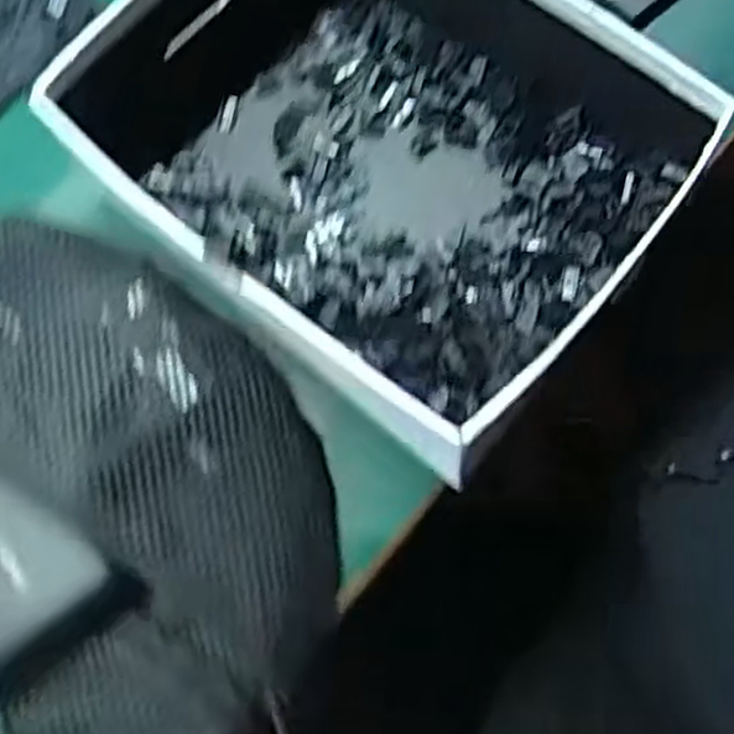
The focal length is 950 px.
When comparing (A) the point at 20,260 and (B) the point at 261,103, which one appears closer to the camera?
(A) the point at 20,260

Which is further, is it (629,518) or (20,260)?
(629,518)

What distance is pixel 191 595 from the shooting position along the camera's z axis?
416 mm

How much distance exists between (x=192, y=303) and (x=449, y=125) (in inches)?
6.31

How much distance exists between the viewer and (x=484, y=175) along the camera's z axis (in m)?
0.474

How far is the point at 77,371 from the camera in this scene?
0.422 m

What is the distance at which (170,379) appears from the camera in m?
0.425

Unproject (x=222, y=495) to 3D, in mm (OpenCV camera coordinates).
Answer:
(-62, 55, 425)

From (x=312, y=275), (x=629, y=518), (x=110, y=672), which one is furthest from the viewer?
(x=629, y=518)

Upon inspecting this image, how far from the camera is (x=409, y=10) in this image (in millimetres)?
519

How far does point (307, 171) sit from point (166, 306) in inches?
4.06

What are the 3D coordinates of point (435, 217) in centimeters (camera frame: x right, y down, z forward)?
(3.4, -7.4, 46.7)

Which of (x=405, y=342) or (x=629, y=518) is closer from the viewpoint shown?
(x=405, y=342)

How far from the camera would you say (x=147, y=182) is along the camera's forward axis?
479 mm

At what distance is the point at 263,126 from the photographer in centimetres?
49.2

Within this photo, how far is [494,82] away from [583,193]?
7.9 centimetres

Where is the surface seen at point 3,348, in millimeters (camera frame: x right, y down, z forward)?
(-160, -9, 431)

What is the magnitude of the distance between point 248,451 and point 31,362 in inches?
3.99

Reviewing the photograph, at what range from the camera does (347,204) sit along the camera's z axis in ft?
1.543

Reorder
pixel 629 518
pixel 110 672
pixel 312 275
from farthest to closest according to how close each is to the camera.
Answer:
1. pixel 629 518
2. pixel 312 275
3. pixel 110 672

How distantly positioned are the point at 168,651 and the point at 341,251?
0.192m

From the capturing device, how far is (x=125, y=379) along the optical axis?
1.385 ft

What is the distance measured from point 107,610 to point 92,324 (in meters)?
0.121
